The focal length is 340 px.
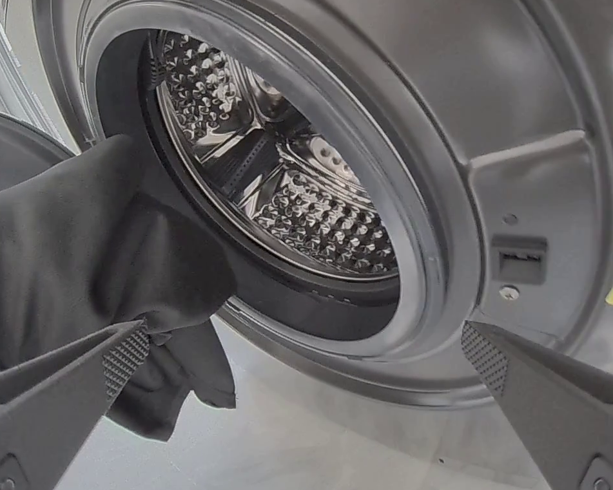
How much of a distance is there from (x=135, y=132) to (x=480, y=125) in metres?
0.317

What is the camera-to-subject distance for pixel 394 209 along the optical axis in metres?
0.134

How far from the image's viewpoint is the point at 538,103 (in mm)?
74

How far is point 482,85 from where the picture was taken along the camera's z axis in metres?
0.081

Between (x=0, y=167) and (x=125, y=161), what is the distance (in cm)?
21.5

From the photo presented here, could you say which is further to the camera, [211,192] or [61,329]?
[211,192]

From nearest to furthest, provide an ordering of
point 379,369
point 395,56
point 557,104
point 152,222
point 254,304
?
point 557,104
point 395,56
point 152,222
point 379,369
point 254,304

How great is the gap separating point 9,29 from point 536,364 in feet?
1.634

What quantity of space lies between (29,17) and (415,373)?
0.434 m

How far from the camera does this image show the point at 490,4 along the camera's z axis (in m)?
0.062

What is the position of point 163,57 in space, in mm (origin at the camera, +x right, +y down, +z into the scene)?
(-129, -161, 249)

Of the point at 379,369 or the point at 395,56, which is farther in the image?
the point at 379,369

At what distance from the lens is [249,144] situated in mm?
529

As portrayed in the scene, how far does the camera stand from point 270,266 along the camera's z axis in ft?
1.286

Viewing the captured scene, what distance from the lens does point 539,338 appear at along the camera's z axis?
14.0cm

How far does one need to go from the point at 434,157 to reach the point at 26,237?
0.690ft

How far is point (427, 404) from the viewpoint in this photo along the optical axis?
26.7 cm

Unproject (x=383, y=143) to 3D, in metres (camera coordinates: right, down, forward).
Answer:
(0.028, -0.036, 0.115)

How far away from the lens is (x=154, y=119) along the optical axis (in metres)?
0.316

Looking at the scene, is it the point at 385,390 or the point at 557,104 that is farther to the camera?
the point at 385,390

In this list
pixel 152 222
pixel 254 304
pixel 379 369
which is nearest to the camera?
pixel 152 222

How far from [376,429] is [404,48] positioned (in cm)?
49.0

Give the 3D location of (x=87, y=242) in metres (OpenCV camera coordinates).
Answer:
(-0.126, 0.004, 0.176)
